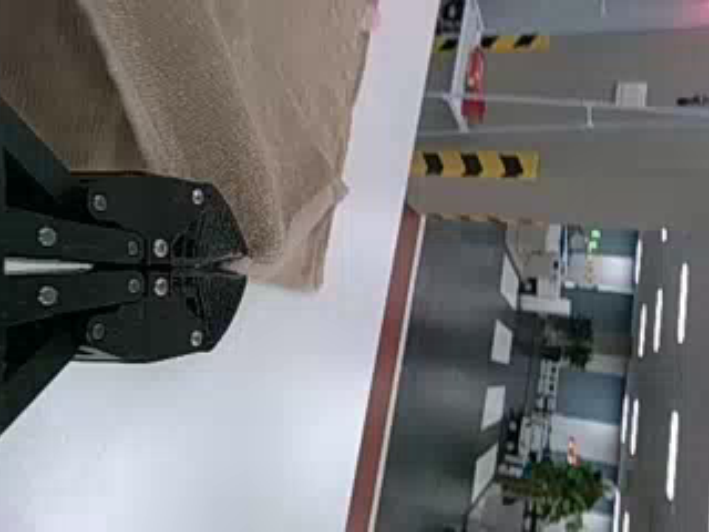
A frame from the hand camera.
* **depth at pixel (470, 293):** 4.858m
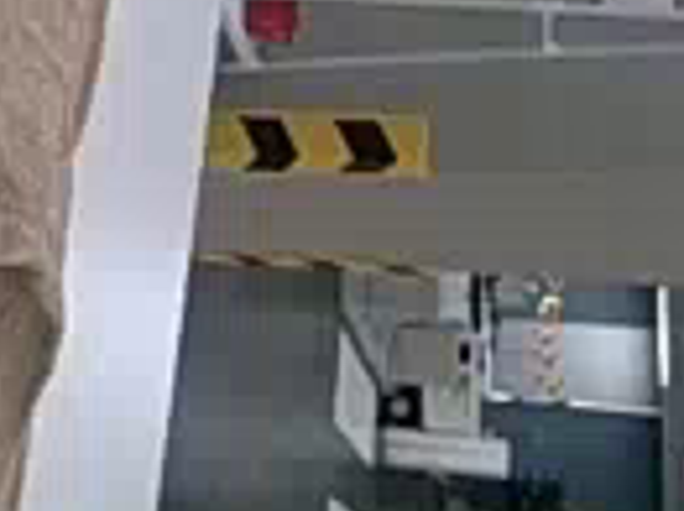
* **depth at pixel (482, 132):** 2.213m
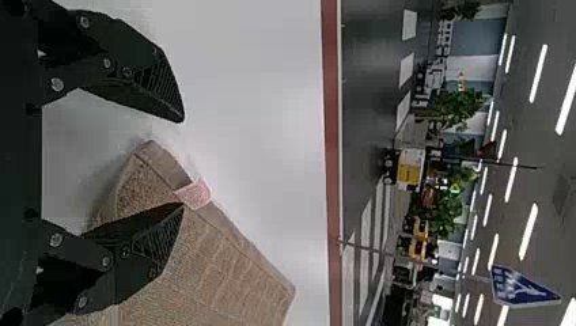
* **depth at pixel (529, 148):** 6.397m
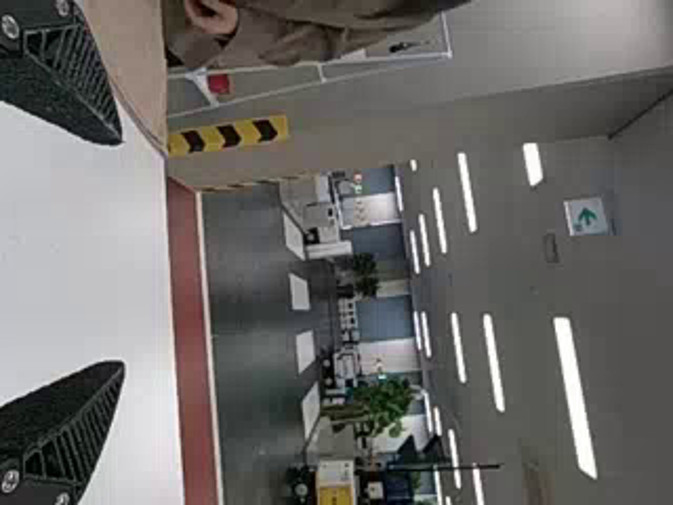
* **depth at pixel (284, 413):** 5.289m
